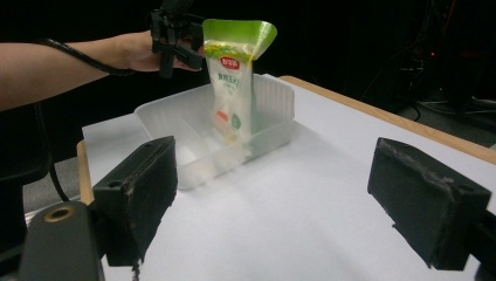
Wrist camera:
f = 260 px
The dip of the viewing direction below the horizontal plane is 32°.
